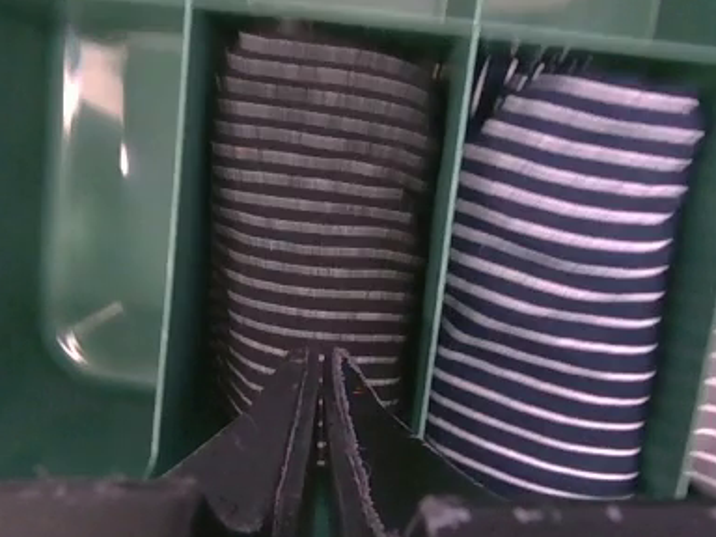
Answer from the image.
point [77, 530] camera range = 0.03 m.
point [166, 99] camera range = 0.21 m.
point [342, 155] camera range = 0.16 m.
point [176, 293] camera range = 0.16 m.
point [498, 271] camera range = 0.16 m.
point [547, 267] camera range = 0.16 m.
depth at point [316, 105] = 0.16 m.
